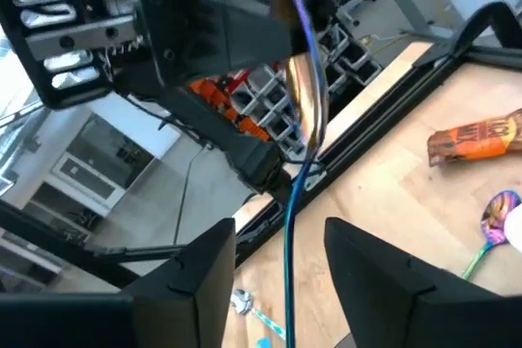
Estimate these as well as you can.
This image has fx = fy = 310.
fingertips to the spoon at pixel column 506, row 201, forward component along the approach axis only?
The spoon is 17.9 centimeters ahead.
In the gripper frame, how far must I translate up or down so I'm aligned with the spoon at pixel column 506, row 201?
You'd move 7.4 centimeters down.
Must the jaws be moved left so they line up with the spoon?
No.
